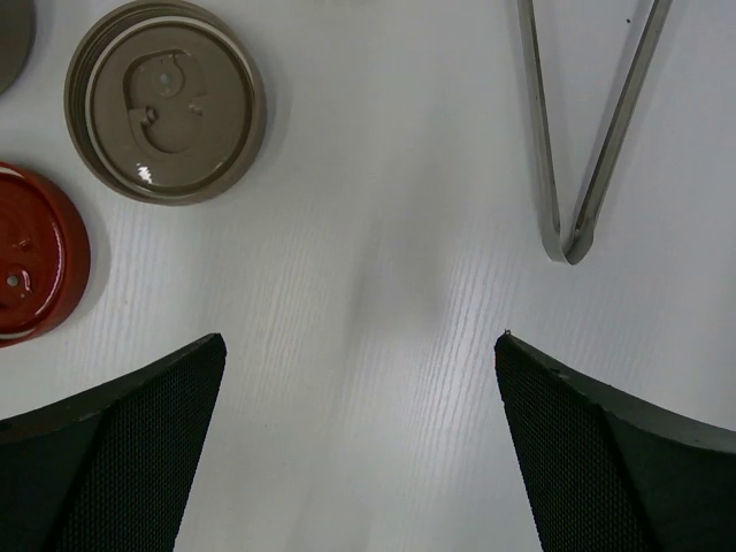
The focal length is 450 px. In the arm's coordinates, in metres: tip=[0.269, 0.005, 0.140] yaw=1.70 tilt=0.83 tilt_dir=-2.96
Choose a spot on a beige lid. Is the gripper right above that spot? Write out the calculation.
Beige lid: at (165, 98)
Spot straight below the gripper: (370, 303)
Gap right in the image ≈ -0.126 m
Gap up in the image ≈ 0.124 m
Image right, in the arm's axes = (cos(yaw), sin(yaw)) = (cos(1.70), sin(1.70)) = (-0.129, 0.992)
Image up, in the arm's axes = (-sin(yaw), cos(yaw)) = (-0.992, -0.129)
Move = gap right × image right + gap up × image up = -0.126 × (-0.129, 0.992) + 0.124 × (-0.992, -0.129) = (-0.107, -0.141) m
Goal = tip + move = (0.269, 0.005) + (-0.107, -0.141) = (0.162, -0.136) m
Length of the move = √((-0.107)² + (-0.141)²) = 0.177 m
Lined up (within 0.02 m)? 0.177 ≥ 0.02, so no
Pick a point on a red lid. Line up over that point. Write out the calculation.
Red lid: at (44, 242)
Spot straight below the gripper: (370, 303)
Gap right in the image ≈ -0.205 m
Gap up in the image ≈ 0.037 m
Image right, in the arm's axes = (cos(yaw), sin(yaw)) = (cos(1.70), sin(1.70)) = (-0.129, 0.992)
Image up, in the arm's axes = (-sin(yaw), cos(yaw)) = (-0.992, -0.129)
Move = gap right × image right + gap up × image up = -0.205 × (-0.129, 0.992) + 0.037 × (-0.992, -0.129) = (-0.010, -0.208) m
Goal = tip + move = (0.269, 0.005) + (-0.010, -0.208) = (0.259, -0.203) m
Length of the move = √((-0.010)² + (-0.208)²) = 0.208 m
Already lined up (within 0.02 m)? 0.208 ≥ 0.02, so no
